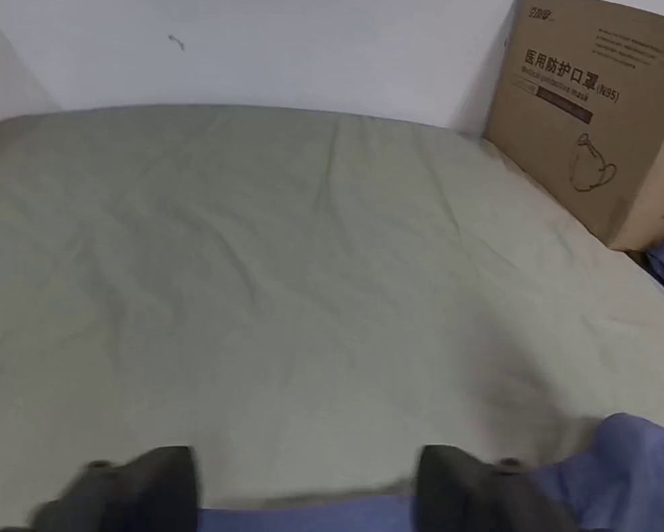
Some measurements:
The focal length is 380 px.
depth reading for the spot at pixel [418, 228] (inches): 21.6
depth reading for the spot at pixel [410, 324] (inches): 15.3
depth reading for the spot at pixel [43, 84] (inches): 30.7
